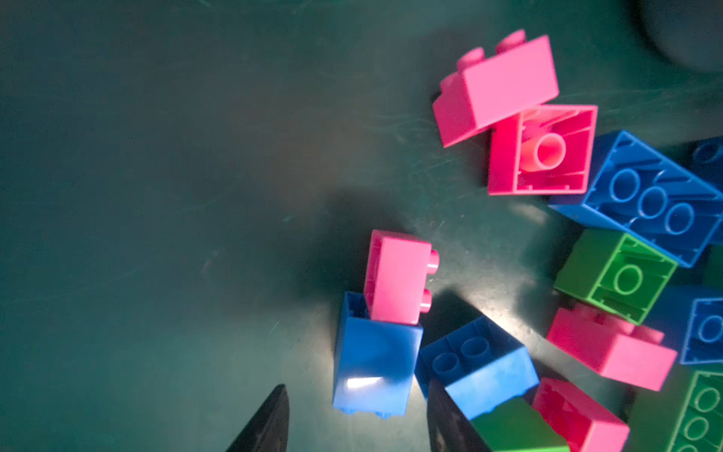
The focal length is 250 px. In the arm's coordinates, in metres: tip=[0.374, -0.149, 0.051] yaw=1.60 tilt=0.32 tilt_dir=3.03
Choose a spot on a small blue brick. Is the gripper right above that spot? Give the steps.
Small blue brick: pixel (375, 367)
Spot straight below the gripper: (354, 365)
Error right in the image ≈ 0.009 m
Error up in the image ≈ -0.001 m
Image right, in the arm's axes = (cos(yaw), sin(yaw)) = (cos(1.60), sin(1.60)) = (-0.029, 1.000)
Image up, in the arm's axes = (-sin(yaw), cos(yaw)) = (-1.000, -0.029)
Move = error right × image right + error up × image up = 0.009 × (-0.029, 1.000) + (-0.001) × (-1.000, -0.029) = (0.001, 0.009) m
Goal = tip + move = (0.374, -0.149) + (0.001, 0.009) = (0.375, -0.140) m
Length of the move = √(0.001² + 0.009²) = 0.009 m
Lined up (within 0.02 m)? 0.009 < 0.02, so yes
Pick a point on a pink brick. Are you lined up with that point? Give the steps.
Pink brick: pixel (397, 278)
Spot straight below the gripper: (354, 365)
Error right in the image ≈ 0.017 m
Error up in the image ≈ 0.036 m
Image right, in the arm's axes = (cos(yaw), sin(yaw)) = (cos(1.60), sin(1.60)) = (-0.029, 1.000)
Image up, in the arm's axes = (-sin(yaw), cos(yaw)) = (-1.000, -0.029)
Move = error right × image right + error up × image up = 0.017 × (-0.029, 1.000) + 0.036 × (-1.000, -0.029) = (-0.036, 0.016) m
Goal = tip + move = (0.374, -0.149) + (-0.036, 0.016) = (0.338, -0.133) m
Length of the move = √((-0.036)² + 0.016²) = 0.039 m
Lined up (within 0.02 m)? 0.039 ≥ 0.02, so no
